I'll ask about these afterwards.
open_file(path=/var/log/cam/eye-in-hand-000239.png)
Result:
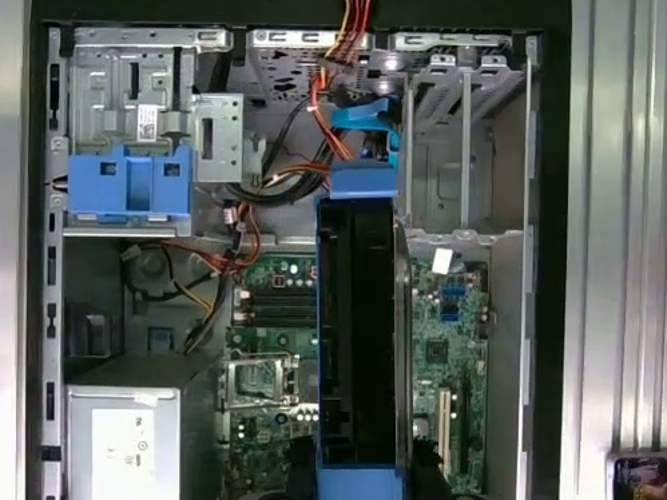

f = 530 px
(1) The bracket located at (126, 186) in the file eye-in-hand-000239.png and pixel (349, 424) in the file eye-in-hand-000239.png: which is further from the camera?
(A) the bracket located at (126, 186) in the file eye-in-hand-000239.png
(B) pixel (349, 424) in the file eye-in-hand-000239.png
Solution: A
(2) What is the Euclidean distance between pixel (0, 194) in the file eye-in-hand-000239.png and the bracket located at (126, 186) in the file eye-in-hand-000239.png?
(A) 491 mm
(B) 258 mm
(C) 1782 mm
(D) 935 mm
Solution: B
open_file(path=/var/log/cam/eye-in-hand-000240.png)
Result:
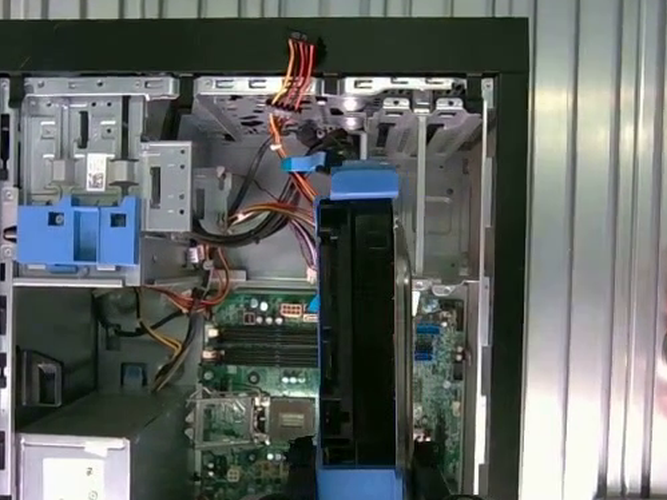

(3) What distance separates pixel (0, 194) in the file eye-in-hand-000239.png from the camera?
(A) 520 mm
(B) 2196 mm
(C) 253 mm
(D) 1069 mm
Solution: A
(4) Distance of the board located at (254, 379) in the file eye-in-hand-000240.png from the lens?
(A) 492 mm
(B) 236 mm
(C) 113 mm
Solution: A
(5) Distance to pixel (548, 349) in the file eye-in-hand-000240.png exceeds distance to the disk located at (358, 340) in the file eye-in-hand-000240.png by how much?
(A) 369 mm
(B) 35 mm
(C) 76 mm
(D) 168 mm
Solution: A
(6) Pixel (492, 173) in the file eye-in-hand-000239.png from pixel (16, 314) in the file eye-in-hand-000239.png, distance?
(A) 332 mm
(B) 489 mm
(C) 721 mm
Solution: B
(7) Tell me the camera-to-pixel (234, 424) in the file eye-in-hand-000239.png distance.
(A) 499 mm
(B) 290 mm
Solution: A
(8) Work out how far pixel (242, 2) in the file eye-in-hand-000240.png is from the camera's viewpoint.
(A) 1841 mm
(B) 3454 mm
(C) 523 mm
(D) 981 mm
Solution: C
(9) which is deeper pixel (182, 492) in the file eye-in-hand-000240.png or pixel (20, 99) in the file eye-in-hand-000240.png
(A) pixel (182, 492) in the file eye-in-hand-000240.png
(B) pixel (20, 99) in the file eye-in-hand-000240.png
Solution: A
